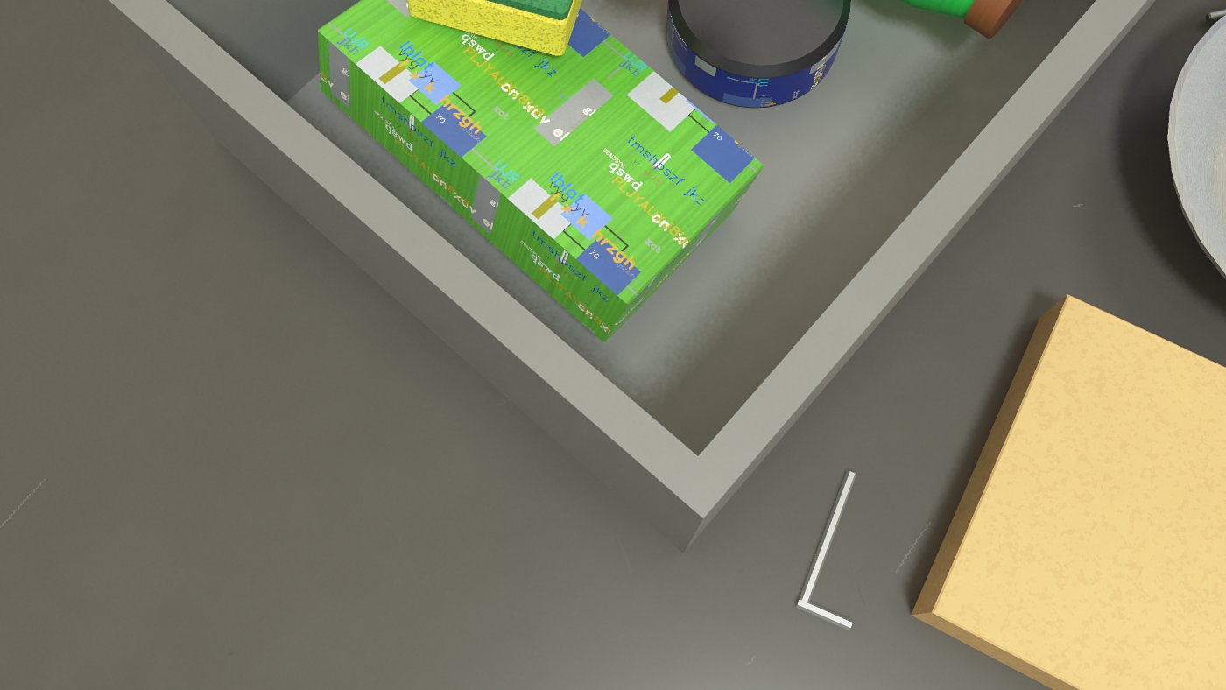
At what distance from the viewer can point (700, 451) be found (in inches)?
17.41

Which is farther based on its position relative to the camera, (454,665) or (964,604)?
(454,665)

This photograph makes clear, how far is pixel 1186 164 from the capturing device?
458 millimetres

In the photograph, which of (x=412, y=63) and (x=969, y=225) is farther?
(x=969, y=225)

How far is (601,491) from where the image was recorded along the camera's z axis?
0.441 meters

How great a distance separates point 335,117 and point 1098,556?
39.1 cm

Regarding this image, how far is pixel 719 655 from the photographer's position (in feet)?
1.379

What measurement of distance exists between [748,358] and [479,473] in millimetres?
130

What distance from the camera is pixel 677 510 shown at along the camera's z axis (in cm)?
34.4

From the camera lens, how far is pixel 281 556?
43.5 centimetres

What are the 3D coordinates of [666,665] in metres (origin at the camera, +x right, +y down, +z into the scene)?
(0.022, 0.133, 0.419)

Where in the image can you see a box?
[544, 149]

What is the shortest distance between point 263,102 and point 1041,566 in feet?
1.127

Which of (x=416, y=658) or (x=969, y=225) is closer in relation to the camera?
(x=416, y=658)

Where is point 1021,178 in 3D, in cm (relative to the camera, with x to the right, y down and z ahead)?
(19.4, -7.9, 48.1)

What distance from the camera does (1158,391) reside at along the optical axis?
0.418 metres

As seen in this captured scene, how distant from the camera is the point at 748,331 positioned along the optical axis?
458 millimetres

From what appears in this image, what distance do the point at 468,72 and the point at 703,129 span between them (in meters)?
0.103
